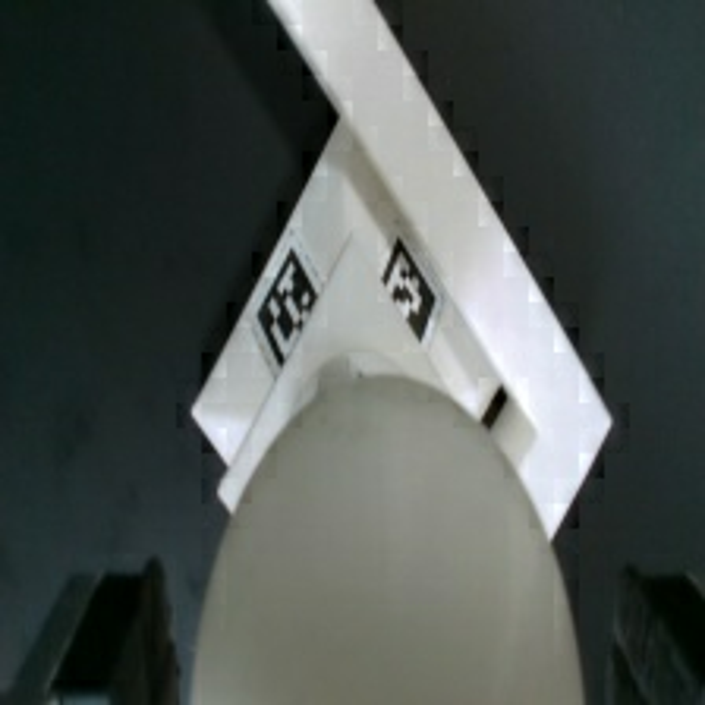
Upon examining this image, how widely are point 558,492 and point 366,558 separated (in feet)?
0.43

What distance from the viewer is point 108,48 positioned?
0.601 ft

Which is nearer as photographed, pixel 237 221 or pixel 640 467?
pixel 237 221

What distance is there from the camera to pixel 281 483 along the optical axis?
0.241 feet

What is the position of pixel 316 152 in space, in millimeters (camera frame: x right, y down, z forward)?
(-16, -42, 191)

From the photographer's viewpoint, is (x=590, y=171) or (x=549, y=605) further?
(x=590, y=171)

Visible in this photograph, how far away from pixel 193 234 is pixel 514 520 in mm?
153

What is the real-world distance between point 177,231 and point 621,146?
0.573ft

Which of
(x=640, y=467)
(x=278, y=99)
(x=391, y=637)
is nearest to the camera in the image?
(x=391, y=637)

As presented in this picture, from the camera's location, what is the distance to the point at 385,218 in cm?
18.1

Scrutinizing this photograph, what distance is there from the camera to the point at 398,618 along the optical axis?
0.07 meters

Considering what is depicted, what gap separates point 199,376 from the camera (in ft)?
0.65

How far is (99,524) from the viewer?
0.662 feet

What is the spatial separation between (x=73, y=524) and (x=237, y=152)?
10.7 centimetres

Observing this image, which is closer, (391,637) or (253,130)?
(391,637)

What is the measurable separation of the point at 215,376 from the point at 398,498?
0.432 ft

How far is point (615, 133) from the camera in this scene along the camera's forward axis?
0.20 metres

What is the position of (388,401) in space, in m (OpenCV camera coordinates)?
(0.005, 0.005, 0.076)

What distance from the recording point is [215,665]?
7.1 centimetres

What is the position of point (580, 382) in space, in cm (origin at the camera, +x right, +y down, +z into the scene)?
(7.8, 0.7, 17.4)

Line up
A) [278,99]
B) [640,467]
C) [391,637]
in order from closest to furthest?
1. [391,637]
2. [278,99]
3. [640,467]

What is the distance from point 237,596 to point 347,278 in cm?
7.1

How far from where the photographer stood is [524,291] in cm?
16.9
